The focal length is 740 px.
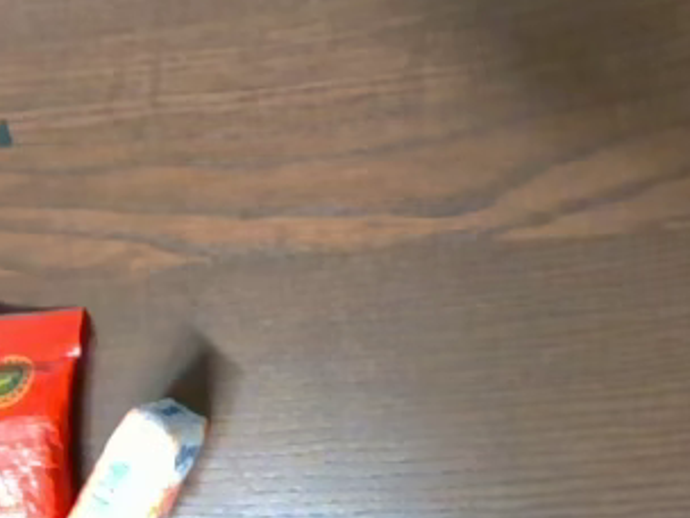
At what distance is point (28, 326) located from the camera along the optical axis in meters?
0.365

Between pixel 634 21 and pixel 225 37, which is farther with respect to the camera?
pixel 225 37

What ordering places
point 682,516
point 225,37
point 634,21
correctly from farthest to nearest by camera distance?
1. point 225,37
2. point 634,21
3. point 682,516

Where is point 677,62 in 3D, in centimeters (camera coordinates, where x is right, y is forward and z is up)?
(15.8, 34.8, 9.4)

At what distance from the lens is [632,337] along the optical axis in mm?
337

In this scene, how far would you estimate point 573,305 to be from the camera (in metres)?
0.342

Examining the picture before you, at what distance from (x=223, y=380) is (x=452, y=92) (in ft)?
0.589

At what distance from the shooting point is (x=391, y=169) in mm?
359

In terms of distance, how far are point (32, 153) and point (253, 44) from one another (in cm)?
13.1

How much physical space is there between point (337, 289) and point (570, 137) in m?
0.133

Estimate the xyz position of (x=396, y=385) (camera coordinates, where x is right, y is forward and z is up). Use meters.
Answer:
(0.023, 0.348, -0.058)

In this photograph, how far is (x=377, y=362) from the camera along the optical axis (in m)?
0.350

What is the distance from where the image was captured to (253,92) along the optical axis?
0.373 metres

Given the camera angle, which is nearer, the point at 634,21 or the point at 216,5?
the point at 634,21

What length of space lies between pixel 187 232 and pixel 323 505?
14.5 centimetres

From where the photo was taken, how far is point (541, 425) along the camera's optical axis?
0.338 metres

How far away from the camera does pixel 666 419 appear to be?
33.1cm

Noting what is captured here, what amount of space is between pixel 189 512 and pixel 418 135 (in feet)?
0.690

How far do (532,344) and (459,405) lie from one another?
0.142ft

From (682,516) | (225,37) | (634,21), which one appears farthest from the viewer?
(225,37)

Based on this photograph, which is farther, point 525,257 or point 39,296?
point 39,296

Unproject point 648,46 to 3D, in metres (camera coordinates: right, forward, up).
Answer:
(0.145, 0.350, 0.102)

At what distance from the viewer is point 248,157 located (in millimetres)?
370
